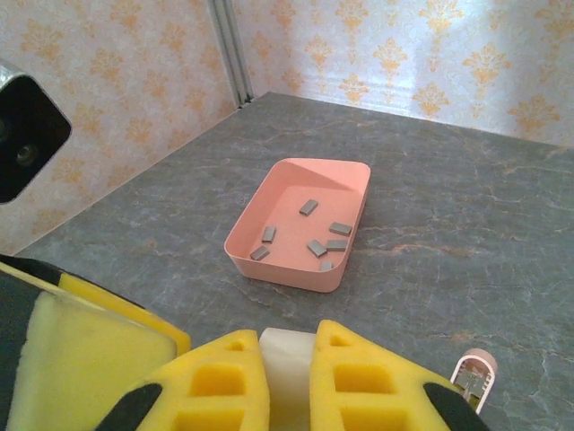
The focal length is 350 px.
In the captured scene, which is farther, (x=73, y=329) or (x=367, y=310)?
(x=367, y=310)

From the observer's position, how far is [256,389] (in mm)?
62

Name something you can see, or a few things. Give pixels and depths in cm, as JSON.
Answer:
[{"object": "stapler", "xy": [472, 376], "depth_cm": 22.9}, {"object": "salmon-pink tray", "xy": [277, 270], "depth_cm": 35.3}]

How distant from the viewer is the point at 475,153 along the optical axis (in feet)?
1.625

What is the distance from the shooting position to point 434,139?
53.5 cm

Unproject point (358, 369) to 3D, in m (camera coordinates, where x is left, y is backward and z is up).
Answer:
(-0.014, -0.070, -0.032)

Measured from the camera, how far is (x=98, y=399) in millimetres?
81

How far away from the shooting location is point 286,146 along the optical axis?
59.2 cm

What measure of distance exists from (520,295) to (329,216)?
216mm

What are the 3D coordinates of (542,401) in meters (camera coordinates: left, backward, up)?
(-0.188, -0.260, -0.141)

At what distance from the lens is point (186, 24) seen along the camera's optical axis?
0.674 meters

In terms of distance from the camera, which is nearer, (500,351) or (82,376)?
(82,376)

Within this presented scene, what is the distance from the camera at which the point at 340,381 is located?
7.0cm

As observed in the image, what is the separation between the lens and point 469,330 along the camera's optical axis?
0.309m

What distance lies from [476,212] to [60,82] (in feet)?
2.063

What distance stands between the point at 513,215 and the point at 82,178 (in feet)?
2.176

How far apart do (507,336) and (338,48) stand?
20.20 inches

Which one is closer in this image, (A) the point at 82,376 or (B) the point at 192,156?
(A) the point at 82,376
